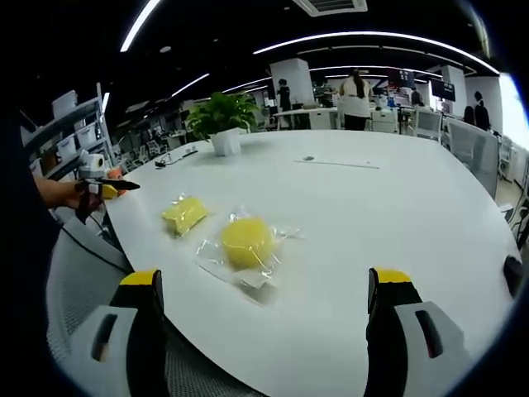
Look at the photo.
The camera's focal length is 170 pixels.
If you stood in front of the camera looking at it, would the rectangular yellow block near (185, 213) be on your left?
no
With scissors working up from the picture's bottom, which of the potted plant or the rectangular yellow block near (185, 213) do they reach first?
the rectangular yellow block
